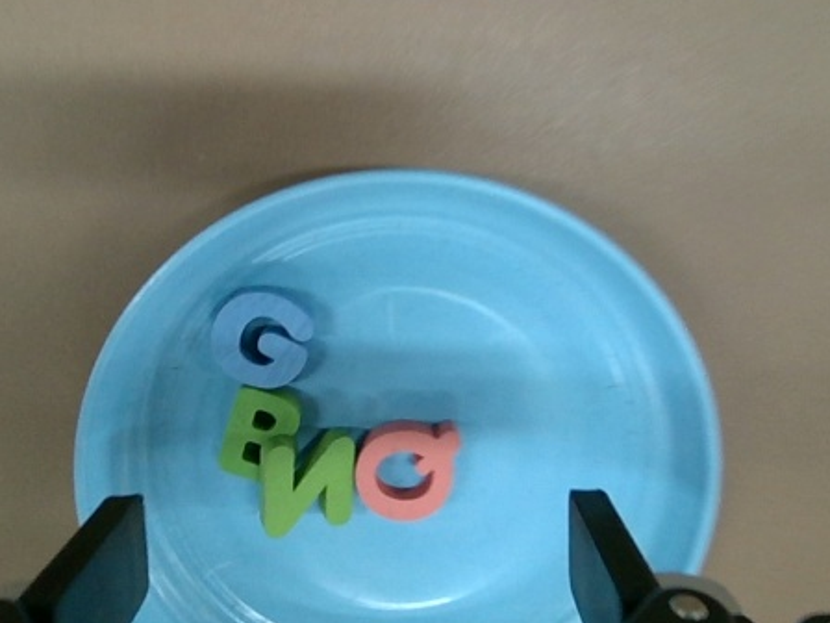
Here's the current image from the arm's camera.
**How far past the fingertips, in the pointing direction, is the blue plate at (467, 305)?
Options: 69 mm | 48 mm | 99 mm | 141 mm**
69 mm

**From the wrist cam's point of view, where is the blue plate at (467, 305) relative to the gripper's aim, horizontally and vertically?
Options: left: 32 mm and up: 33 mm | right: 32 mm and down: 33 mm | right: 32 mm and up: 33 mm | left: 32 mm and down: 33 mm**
right: 32 mm and up: 33 mm

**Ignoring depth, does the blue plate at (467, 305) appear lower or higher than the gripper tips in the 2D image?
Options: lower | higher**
higher

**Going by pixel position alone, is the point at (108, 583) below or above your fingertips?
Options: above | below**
below

